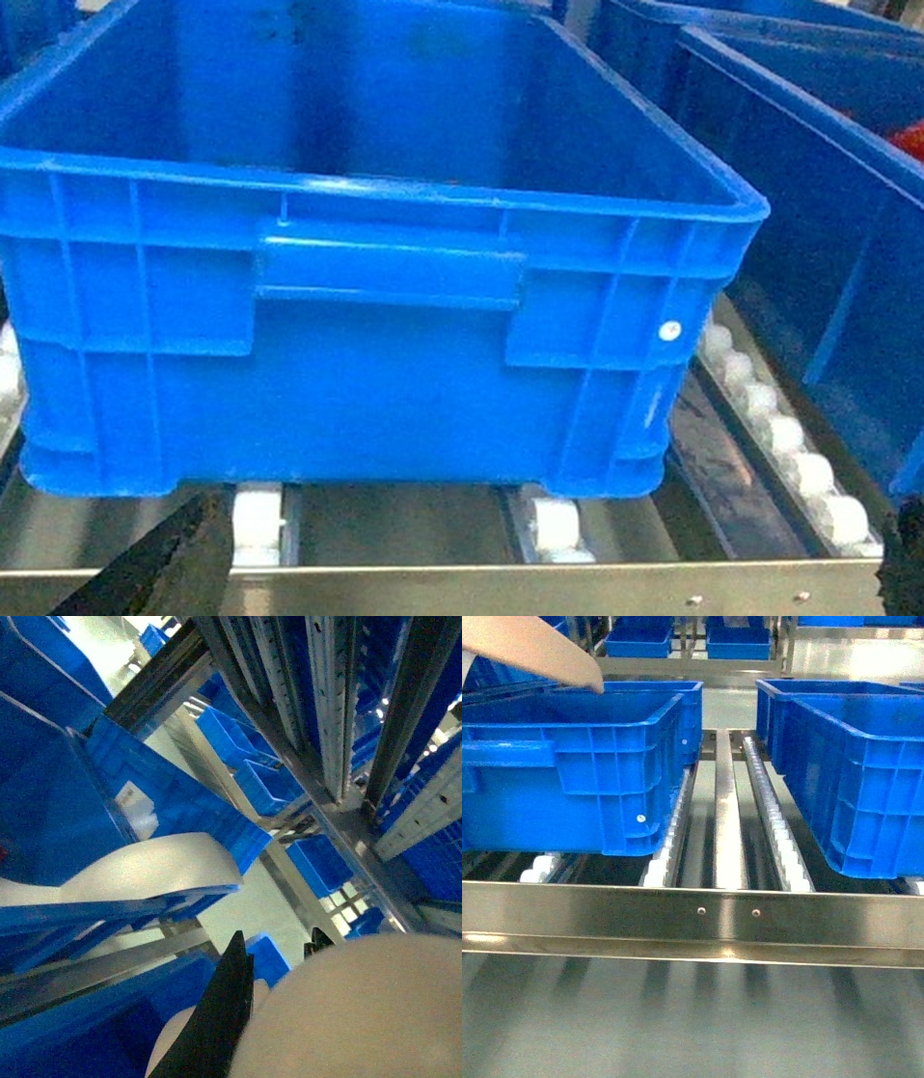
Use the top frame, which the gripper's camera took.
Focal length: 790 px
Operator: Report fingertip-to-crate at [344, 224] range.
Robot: I'd put it at 21.3 cm.
